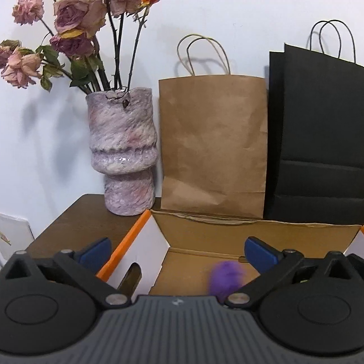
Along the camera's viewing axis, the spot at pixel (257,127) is 0.35 m out.
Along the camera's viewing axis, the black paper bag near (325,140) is 0.29 m out.
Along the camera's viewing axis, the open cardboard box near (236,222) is 0.27 m out.
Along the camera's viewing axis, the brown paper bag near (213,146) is 0.37 m out.
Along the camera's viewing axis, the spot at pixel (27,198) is 0.59 m out.
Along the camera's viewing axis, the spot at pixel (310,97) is 0.28 m out.
